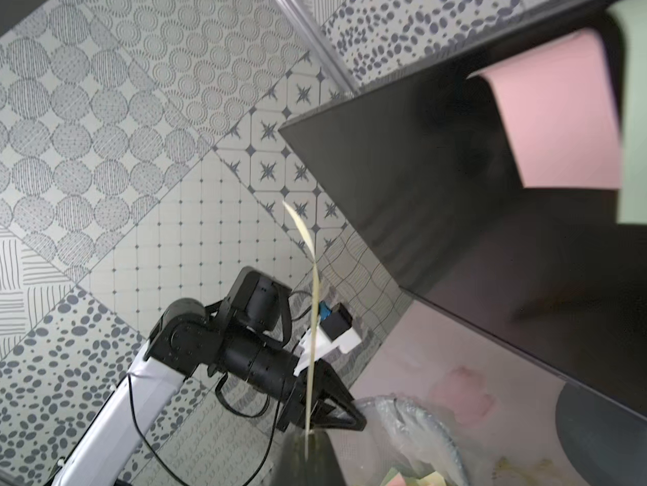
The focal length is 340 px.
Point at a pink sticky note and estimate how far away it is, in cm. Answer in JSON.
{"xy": [550, 85], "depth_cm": 15.0}
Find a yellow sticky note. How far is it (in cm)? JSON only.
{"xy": [434, 480], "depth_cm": 39.9}
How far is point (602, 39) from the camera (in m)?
0.122
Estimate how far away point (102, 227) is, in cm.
65.6
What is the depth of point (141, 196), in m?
0.678
